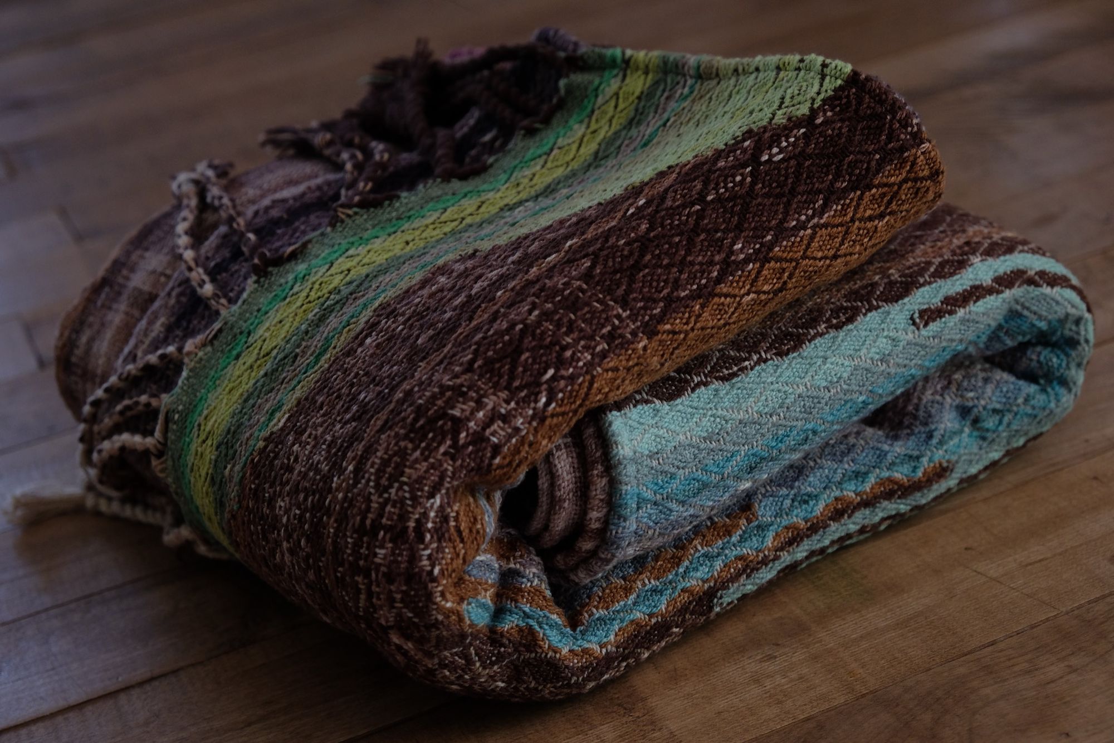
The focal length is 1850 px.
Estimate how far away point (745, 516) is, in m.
0.71
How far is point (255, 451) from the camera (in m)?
0.69
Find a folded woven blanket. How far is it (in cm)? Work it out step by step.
Position in the image: (565, 350)
Edge pixels: (73, 405), (1079, 296)
Size in pixels = sqrt((1079 - 73)^2 + (405 - 296)^2) = 1012 px
Physical size: about 38.0 cm
Distance = focal length * physical size / size in pixels = 1850 * 38.0 / 1012 = 69.5 cm
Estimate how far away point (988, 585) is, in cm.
71.4
